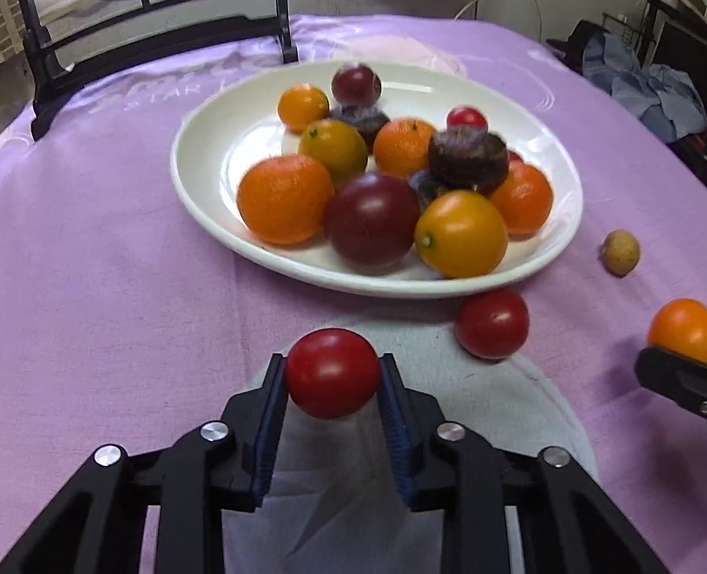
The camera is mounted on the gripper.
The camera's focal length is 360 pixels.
Of the two, point (239, 514) and point (304, 117), the farther is point (304, 117).
The distance between the camera and point (505, 441) comes out to 13cm.
The distance between the lens and point (538, 145) is 22cm.
Between point (452, 186) and point (577, 447), the greater distance from the camera belongs to point (452, 186).
The distance from the camera to point (275, 281) is 17cm.
The actual distance between point (275, 281) and point (538, 145) is close to 21cm.
